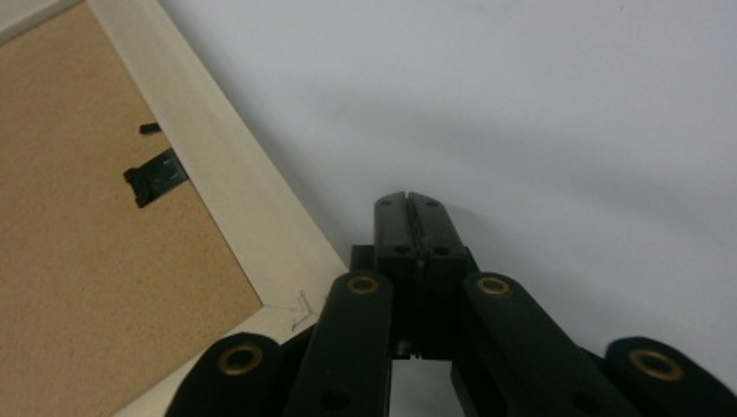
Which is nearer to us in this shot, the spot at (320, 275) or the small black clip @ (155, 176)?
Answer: the spot at (320, 275)
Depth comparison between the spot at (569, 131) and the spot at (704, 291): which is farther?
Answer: the spot at (569, 131)
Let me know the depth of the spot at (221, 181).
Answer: 12.9 centimetres
